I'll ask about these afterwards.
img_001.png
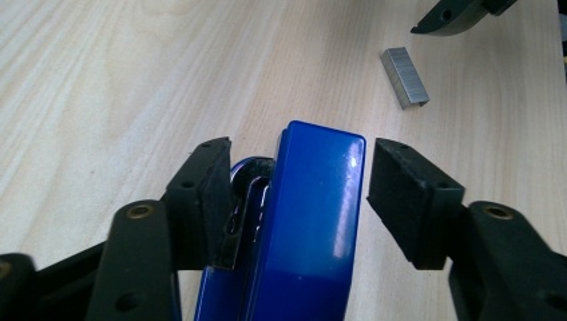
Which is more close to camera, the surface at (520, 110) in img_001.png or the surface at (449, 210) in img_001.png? the surface at (449, 210) in img_001.png
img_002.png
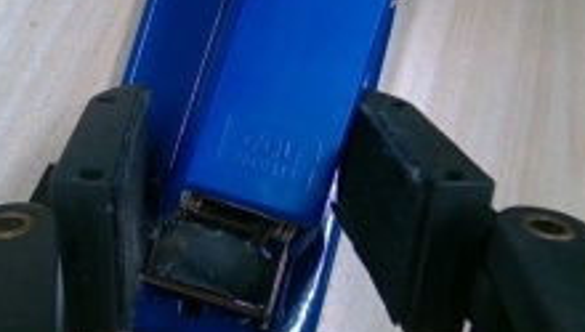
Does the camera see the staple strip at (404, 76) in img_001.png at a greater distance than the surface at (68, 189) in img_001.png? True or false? true
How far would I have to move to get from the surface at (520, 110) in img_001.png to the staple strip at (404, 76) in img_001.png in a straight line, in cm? 8.1 cm
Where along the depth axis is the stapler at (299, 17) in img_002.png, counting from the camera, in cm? 8.5 cm
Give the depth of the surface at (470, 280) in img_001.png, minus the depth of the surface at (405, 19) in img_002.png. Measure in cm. -9.1 cm
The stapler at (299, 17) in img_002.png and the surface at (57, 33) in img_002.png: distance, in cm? 6.4 cm
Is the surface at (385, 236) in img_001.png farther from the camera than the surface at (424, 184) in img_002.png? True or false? true
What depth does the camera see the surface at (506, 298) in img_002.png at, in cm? 7.0 cm
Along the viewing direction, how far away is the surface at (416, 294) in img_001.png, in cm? 12.8 cm
